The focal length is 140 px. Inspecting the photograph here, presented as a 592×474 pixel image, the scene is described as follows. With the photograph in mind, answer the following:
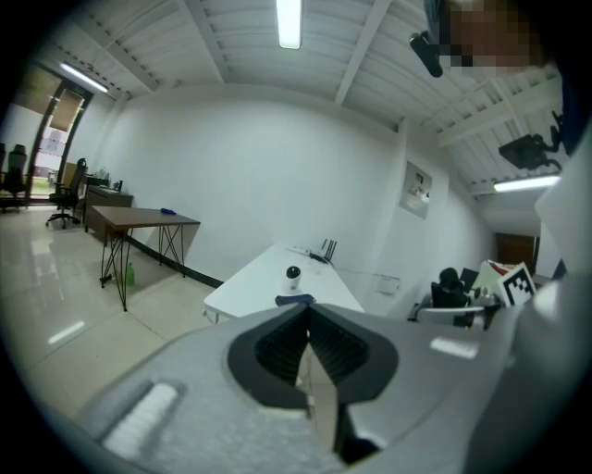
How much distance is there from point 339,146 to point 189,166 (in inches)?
70.94

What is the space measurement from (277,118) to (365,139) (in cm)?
108.1

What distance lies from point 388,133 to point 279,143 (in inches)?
55.75

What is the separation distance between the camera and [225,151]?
1327mm

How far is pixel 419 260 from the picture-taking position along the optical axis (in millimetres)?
1349

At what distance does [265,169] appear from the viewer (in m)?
1.381

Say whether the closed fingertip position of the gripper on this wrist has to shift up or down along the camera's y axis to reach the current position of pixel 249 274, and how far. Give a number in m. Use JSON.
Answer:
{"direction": "down", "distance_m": 0.125}

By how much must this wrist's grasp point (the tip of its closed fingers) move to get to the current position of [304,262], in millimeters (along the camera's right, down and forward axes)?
(20, 165, 988)

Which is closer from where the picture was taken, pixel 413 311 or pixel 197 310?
pixel 197 310

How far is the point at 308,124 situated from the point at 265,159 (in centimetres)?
66.2

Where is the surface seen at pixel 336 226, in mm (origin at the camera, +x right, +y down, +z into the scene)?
(379, -96, 1478)

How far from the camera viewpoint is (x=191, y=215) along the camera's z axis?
4.484 feet

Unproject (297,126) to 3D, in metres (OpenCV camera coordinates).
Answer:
(-0.045, -1.245, 1.350)

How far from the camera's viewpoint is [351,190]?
4.756 ft

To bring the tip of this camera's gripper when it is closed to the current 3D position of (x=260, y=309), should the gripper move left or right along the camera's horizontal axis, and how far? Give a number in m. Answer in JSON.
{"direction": "left", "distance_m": 0.133}

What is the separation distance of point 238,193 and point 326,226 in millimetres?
1020

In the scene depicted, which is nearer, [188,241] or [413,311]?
[188,241]

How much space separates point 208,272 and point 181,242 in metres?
0.490

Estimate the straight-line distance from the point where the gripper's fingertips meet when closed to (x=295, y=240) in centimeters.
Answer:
136.2

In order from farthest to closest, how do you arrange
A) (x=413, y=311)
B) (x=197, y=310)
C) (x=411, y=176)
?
(x=413, y=311)
(x=411, y=176)
(x=197, y=310)

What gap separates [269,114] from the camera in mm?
1315

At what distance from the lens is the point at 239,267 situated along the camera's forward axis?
1.455 m

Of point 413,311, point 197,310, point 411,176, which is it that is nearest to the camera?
point 197,310

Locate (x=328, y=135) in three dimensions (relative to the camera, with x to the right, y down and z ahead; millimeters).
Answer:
(315, -1142, 1379)

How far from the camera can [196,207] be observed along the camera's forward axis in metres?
1.364

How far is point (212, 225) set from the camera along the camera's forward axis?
4.580 feet
